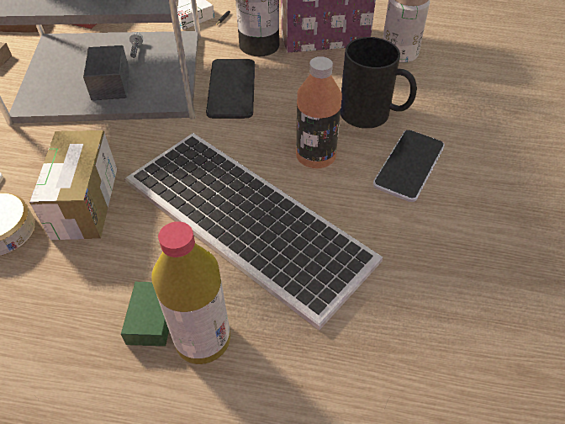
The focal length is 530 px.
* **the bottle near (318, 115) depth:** 28 in
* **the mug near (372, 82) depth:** 31 in
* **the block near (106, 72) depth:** 34 in
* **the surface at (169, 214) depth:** 29 in
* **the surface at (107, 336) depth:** 25 in
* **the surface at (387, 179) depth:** 30 in
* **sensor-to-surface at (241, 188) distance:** 30 in
